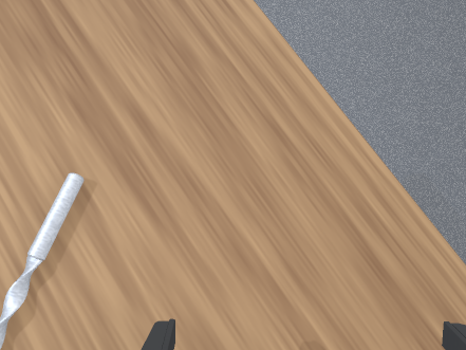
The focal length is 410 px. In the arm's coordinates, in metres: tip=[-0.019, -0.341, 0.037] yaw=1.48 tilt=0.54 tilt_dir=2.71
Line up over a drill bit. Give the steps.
Drill bit: pixel (34, 259)
Spot straight below the gripper: (250, 324)
Offset right in the picture ≈ -0.073 m
Offset up in the picture ≈ 0.019 m
Picture right, in the arm's axes = (cos(yaw), sin(yaw)) = (cos(1.48), sin(1.48)) = (0.091, 0.996)
Picture up, in the arm's axes = (-sin(yaw), cos(yaw)) = (-0.996, 0.091)
Move = offset right · picture right + offset up · picture up = -0.073 · (0.091, 0.996) + 0.019 · (-0.996, 0.091) = (-0.026, -0.071) m
Target = tip + move = (-0.019, -0.341) + (-0.026, -0.071) = (-0.045, -0.412) m
Length of the move = √((-0.026)² + (-0.071)²) = 0.076 m
Lined up before moving (within 0.02 m)? 0.076 ≥ 0.02, so no
